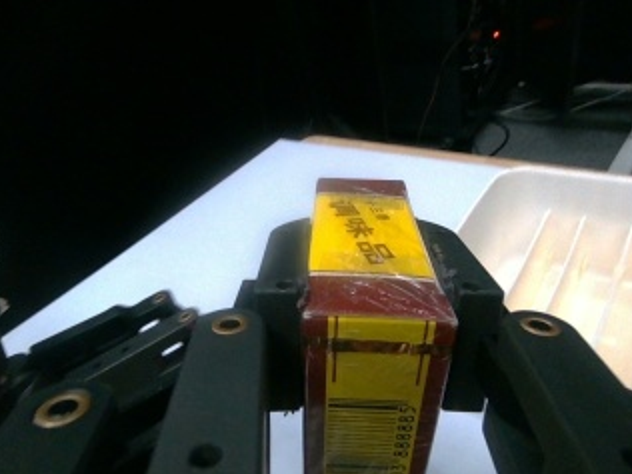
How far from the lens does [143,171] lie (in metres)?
1.171

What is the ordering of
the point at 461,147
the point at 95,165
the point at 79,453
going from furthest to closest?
the point at 461,147, the point at 95,165, the point at 79,453

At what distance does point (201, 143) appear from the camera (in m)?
1.311

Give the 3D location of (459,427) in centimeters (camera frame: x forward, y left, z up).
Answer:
(28.2, -9.3, -12.4)

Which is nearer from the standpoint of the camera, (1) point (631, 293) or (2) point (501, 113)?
(1) point (631, 293)

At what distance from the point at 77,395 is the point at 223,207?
1.787 ft

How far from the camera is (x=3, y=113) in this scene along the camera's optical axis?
0.893m

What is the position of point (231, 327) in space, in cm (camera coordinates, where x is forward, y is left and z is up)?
(6.6, 1.3, -1.4)

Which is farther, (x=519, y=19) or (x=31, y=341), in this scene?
(x=519, y=19)

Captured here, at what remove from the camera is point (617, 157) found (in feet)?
4.941

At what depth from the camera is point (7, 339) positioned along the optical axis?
0.467 m

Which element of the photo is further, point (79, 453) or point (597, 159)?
point (597, 159)

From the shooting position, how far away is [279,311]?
0.227 ft

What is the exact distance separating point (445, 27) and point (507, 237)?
1.381 meters

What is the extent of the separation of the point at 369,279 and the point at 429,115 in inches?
68.45

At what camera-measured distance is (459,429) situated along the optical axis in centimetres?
28.1

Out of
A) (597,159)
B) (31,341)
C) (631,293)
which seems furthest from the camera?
(597,159)

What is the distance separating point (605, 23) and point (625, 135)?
1.475 feet

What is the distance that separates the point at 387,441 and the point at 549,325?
33 mm

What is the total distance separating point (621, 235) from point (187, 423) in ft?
1.139

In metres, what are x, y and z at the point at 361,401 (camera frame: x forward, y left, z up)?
(0.069, -0.007, -0.026)

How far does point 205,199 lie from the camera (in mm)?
620

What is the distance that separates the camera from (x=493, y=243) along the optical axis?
0.334m
